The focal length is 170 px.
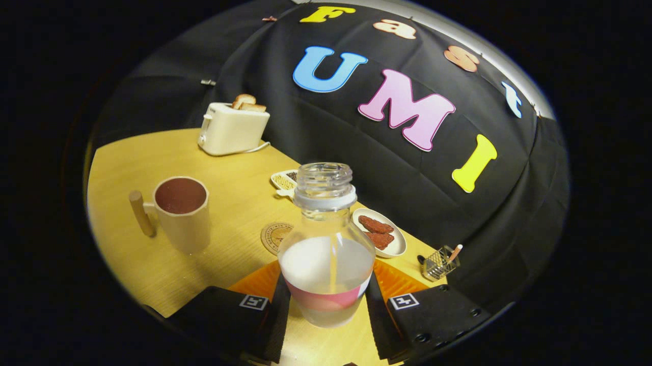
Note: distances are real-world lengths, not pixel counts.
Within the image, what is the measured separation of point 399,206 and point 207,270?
71.9cm

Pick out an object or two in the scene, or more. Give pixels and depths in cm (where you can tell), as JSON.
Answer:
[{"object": "toaster", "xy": [233, 129], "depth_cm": 39.4}, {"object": "cup", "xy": [182, 213]}, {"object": "round coaster", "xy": [275, 237], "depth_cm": 27.4}, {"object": "bottle", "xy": [326, 244], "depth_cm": 8.7}, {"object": "wire holder", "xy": [439, 264]}, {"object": "small divided dish", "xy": [285, 180], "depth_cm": 45.6}]

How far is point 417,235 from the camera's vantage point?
71.3 cm

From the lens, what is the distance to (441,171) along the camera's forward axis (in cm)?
59.7

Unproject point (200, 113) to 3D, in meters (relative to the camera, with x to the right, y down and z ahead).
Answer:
(-0.918, -0.618, 0.787)

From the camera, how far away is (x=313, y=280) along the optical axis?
0.082 m

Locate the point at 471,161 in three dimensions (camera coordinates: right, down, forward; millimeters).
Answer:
(639, -146, 541)

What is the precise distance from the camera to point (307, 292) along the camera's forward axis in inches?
3.25

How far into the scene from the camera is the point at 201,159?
1.241ft

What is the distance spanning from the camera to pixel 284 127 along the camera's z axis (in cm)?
70.5

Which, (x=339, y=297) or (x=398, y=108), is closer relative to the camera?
(x=339, y=297)

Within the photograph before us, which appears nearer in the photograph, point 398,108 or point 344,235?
point 344,235

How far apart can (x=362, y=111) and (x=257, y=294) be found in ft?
2.324

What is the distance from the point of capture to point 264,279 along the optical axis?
0.096 meters

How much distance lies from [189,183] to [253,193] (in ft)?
0.673

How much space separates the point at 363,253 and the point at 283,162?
0.592m

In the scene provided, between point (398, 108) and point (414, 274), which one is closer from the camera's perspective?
point (414, 274)

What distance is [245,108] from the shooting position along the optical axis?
0.402 metres
